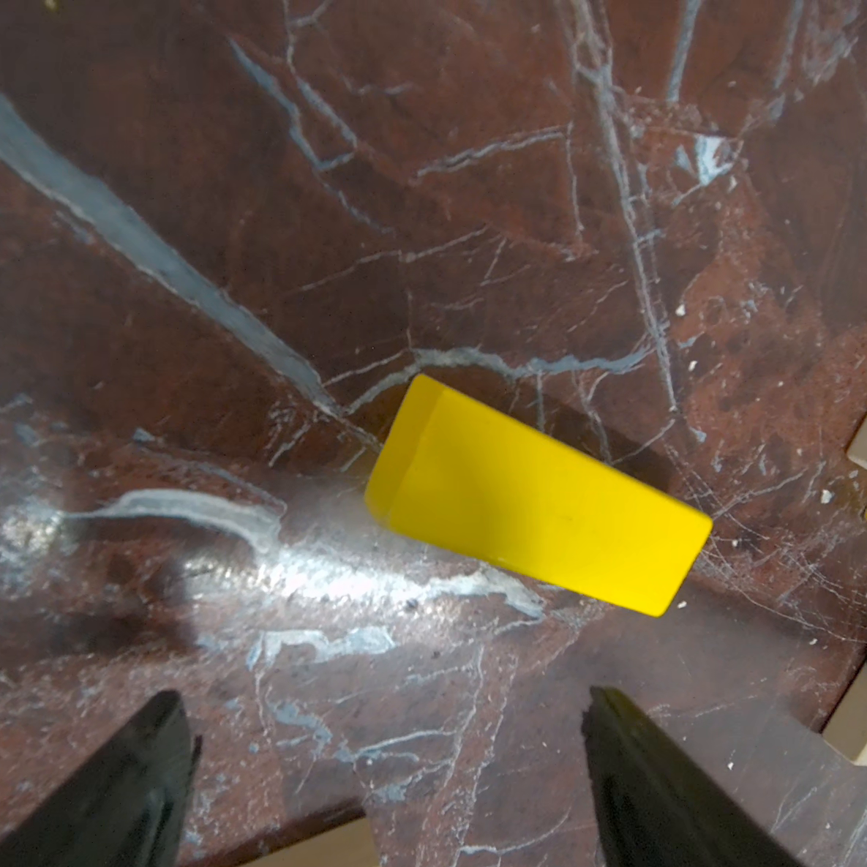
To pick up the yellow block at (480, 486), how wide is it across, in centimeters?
About 2.9 centimeters, judging by the image.
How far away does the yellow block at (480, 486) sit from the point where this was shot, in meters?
Maybe 0.103 meters.
